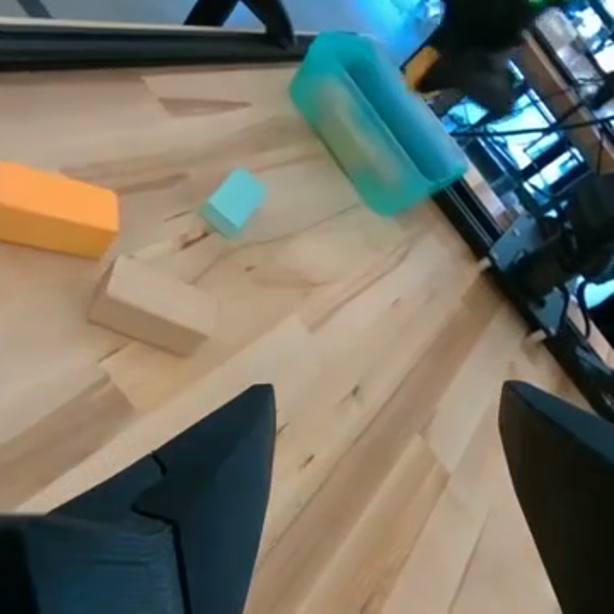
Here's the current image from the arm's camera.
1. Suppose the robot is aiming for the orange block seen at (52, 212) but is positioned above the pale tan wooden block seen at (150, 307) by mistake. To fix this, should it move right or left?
left
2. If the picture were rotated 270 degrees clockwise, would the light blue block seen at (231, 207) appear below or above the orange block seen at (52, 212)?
above
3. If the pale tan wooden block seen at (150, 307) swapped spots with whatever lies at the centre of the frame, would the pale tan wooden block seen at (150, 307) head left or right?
right
